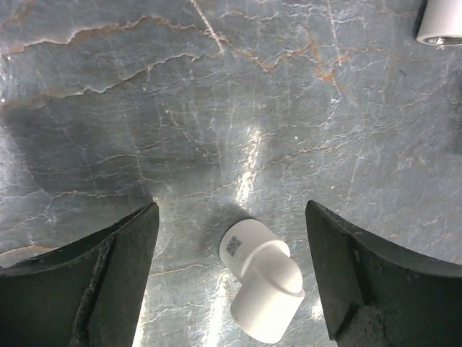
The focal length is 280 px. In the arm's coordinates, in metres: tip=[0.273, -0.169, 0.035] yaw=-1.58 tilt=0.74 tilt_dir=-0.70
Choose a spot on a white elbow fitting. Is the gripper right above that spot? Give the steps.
White elbow fitting: pixel (268, 299)
Spot straight below the gripper: (210, 193)
Gap right in the image ≈ 0.008 m
Gap up in the image ≈ -0.045 m
Image right, in the arm's axes = (cos(yaw), sin(yaw)) = (cos(-1.58), sin(-1.58)) = (-0.009, -1.000)
Image up, in the arm's axes = (-sin(yaw), cos(yaw)) = (1.000, -0.009)
Move = gap right * image right + gap up * image up = 0.008 * (-0.009, -1.000) + (-0.045) * (1.000, -0.009) = (-0.045, -0.008) m
Target = tip + move = (0.273, -0.169) + (-0.045, -0.008) = (0.228, -0.177) m
Distance to move = sqrt((-0.045)^2 + (-0.008)^2) = 0.046 m
Lined up (within 0.02 m)? 0.046 >= 0.02, so no
